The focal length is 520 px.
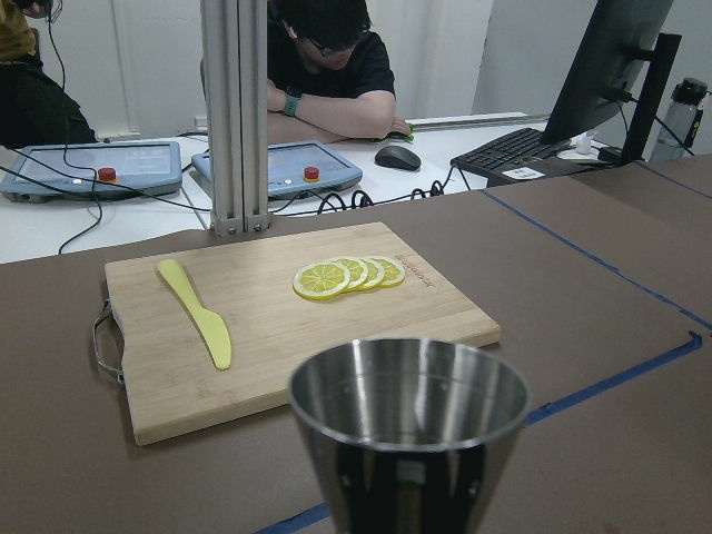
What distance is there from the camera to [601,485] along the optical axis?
1.215 feet

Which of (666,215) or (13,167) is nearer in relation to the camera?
(666,215)

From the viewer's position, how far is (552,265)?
2.118 feet

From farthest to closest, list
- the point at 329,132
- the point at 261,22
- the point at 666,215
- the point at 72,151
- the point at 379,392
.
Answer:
the point at 329,132
the point at 72,151
the point at 666,215
the point at 261,22
the point at 379,392

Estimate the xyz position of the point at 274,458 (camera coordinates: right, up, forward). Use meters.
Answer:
(-0.058, -0.134, 0.366)

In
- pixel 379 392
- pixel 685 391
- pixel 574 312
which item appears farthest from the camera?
pixel 574 312

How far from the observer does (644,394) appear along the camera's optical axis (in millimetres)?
457

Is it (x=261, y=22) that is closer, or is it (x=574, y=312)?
(x=261, y=22)

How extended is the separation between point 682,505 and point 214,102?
1.770 ft

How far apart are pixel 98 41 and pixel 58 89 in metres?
0.95

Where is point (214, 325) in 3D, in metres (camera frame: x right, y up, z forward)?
(-0.125, -0.049, 0.455)

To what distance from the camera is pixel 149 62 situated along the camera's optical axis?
87.87 inches

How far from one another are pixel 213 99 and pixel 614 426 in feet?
1.60

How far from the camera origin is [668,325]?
0.55 metres

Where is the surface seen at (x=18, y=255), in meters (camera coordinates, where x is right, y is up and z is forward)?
(-0.493, 0.021, 0.751)

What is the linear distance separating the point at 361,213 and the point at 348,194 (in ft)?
1.05

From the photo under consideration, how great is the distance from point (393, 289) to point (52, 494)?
33.3 cm

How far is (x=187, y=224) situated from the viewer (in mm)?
872

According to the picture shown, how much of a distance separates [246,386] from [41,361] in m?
0.18

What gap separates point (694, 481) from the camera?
380mm

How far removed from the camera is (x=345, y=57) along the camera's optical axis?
122.7cm

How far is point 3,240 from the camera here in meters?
0.78

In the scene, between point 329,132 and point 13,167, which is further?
point 329,132
